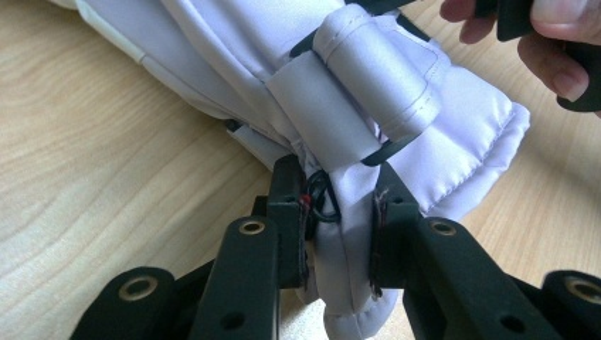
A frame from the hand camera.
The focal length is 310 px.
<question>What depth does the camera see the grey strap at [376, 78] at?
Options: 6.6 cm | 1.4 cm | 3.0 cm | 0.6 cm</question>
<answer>6.6 cm</answer>
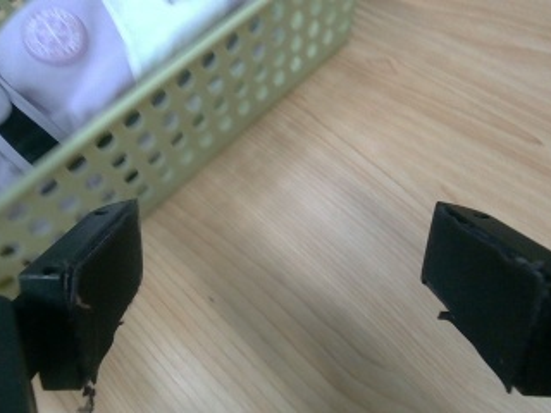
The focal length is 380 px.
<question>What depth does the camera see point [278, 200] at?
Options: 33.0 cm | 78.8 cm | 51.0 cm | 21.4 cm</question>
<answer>21.4 cm</answer>
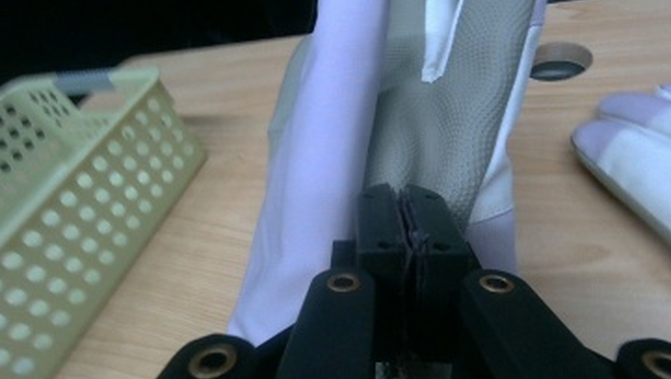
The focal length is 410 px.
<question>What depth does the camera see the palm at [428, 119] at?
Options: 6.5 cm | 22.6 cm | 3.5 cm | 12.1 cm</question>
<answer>12.1 cm</answer>
